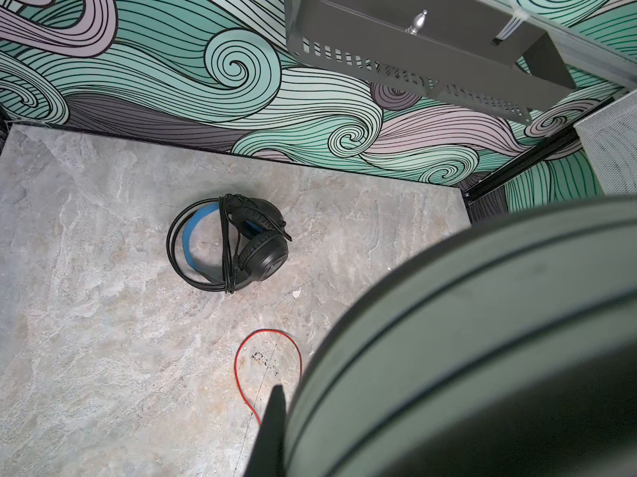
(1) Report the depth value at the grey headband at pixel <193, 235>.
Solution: ~518 mm
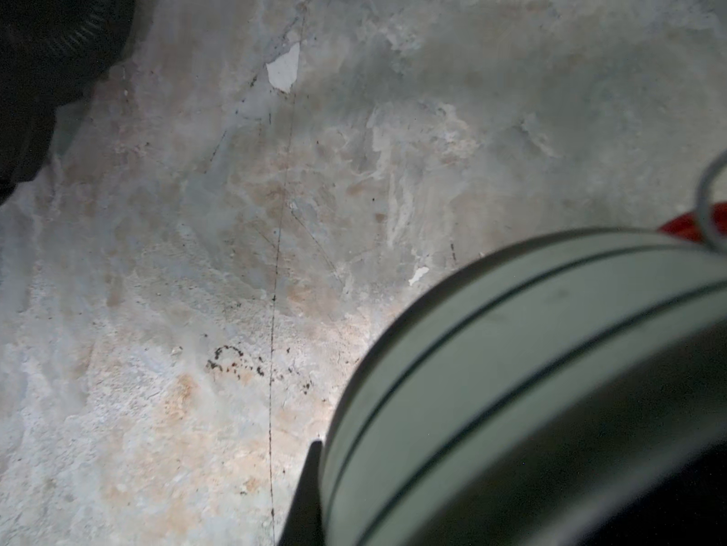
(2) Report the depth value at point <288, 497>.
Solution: ~165 mm
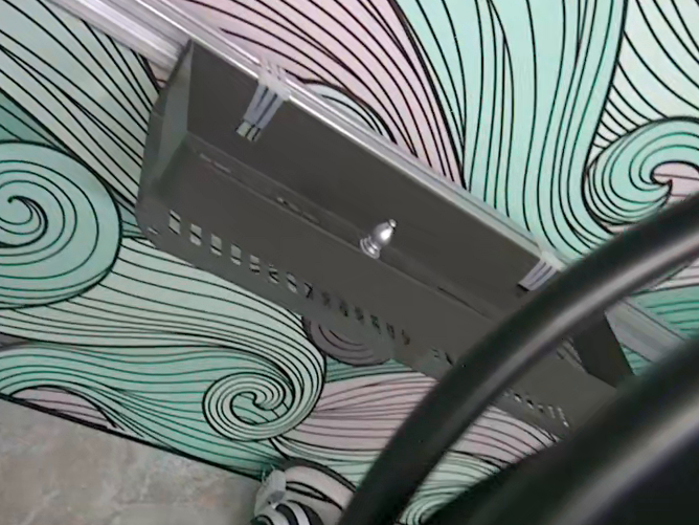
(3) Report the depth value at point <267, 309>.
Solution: ~667 mm
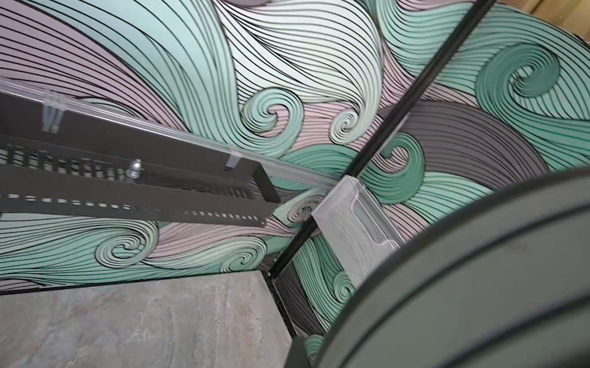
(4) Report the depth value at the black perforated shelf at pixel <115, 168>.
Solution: ~467 mm
